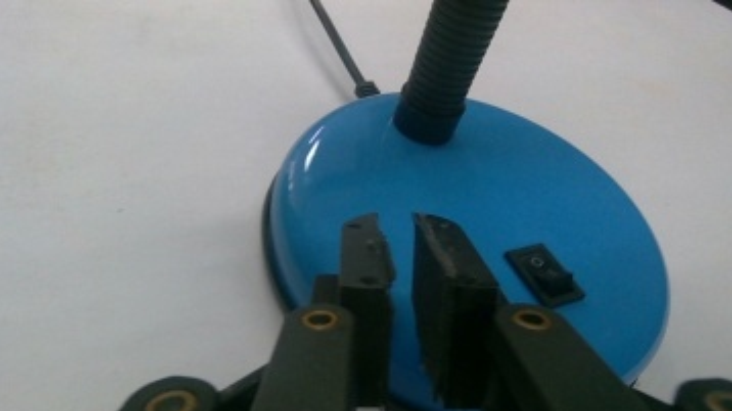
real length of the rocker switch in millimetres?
Best guess, 19 millimeters.
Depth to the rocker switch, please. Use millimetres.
Somewhere near 126 millimeters.
